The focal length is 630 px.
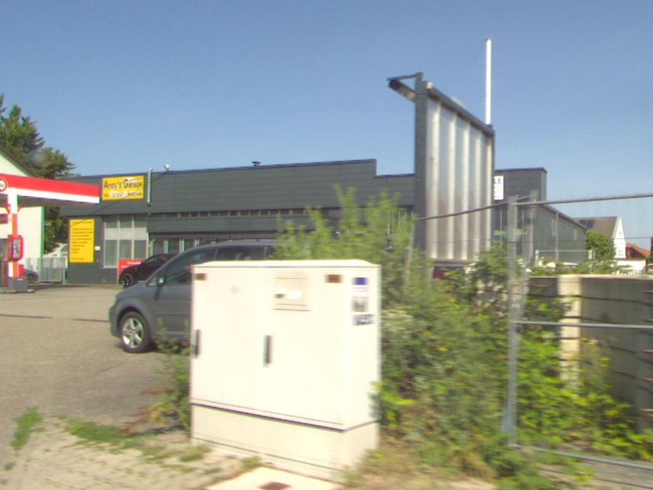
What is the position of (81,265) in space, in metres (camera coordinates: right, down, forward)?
(-14.10, 1.19, 39.92)

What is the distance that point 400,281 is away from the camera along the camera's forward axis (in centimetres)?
523

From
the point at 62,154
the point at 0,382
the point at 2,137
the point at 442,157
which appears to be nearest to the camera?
the point at 0,382

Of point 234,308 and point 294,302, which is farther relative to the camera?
point 234,308

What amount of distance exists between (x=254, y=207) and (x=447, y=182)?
23.9 meters

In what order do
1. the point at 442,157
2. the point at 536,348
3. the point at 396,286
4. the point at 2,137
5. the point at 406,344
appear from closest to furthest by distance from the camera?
1. the point at 406,344
2. the point at 396,286
3. the point at 536,348
4. the point at 442,157
5. the point at 2,137

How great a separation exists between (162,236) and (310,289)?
31247 millimetres

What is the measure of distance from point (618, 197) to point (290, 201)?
29.1 m

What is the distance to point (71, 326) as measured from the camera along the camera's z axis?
43.5 feet

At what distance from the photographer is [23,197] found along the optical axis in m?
34.8

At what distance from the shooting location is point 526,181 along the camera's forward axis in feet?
88.1

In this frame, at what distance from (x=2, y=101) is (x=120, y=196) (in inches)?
1325

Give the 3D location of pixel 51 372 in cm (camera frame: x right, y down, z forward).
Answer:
(-338, 154, 855)

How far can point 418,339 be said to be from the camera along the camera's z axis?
236 inches

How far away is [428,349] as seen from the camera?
5226 millimetres

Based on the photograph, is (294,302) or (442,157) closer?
(294,302)

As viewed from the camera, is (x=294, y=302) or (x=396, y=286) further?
(x=396, y=286)

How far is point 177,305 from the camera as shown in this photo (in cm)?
952

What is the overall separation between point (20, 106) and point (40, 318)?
5694 cm

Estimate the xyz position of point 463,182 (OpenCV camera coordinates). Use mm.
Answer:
(2555, -1117, 11581)

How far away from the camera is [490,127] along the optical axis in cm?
1281

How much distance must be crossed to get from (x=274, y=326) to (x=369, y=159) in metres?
26.5

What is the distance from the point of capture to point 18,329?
1316 centimetres
